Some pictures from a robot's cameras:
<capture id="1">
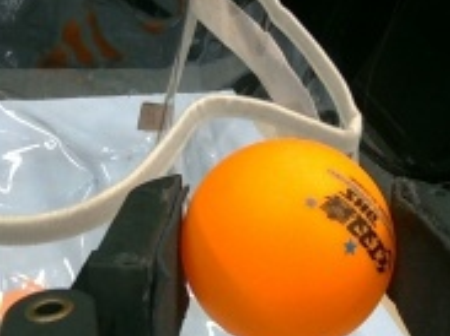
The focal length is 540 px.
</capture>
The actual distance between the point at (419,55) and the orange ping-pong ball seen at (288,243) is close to fifty-nine inches.
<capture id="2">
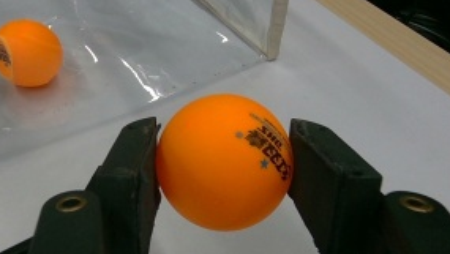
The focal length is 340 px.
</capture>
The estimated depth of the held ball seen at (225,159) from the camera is three inches.
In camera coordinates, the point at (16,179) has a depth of seven inches.
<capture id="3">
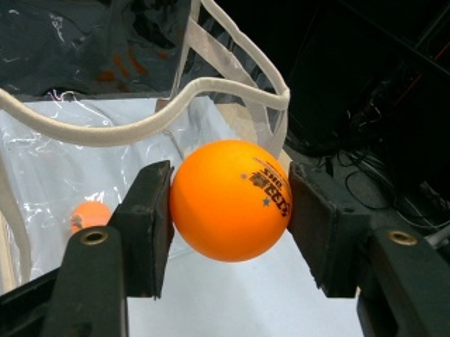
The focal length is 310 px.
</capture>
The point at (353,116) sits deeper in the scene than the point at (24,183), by fifty-five inches.
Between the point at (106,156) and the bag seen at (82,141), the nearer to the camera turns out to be the bag seen at (82,141).
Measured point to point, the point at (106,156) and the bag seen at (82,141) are eleven inches apart.
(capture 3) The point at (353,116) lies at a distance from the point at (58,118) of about sixty-five inches.
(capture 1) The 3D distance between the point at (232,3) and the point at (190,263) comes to ten inches.
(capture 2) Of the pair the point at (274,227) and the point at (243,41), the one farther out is the point at (243,41).
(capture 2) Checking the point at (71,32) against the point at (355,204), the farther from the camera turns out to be the point at (71,32).
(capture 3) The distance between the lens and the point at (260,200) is three inches.
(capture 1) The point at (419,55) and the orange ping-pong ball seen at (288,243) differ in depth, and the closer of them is the orange ping-pong ball seen at (288,243).
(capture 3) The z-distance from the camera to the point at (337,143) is sixty-seven inches.
